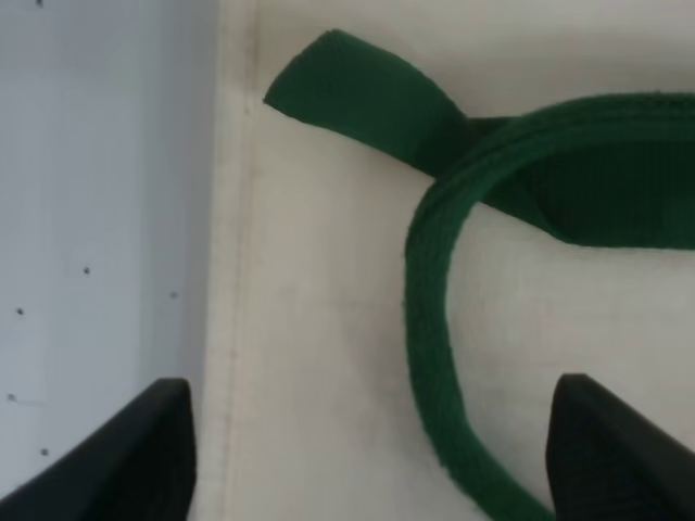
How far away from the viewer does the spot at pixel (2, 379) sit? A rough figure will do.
approximately 0.26 metres

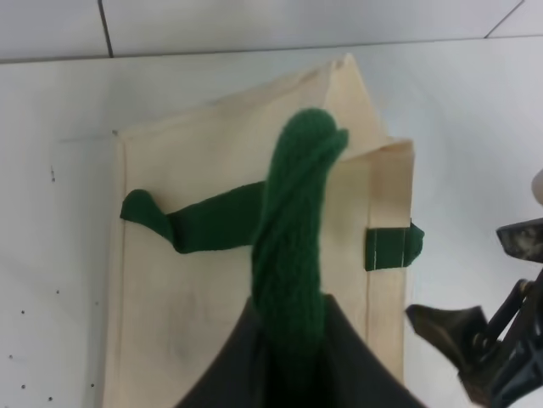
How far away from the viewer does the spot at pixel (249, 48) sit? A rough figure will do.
approximately 0.47 metres

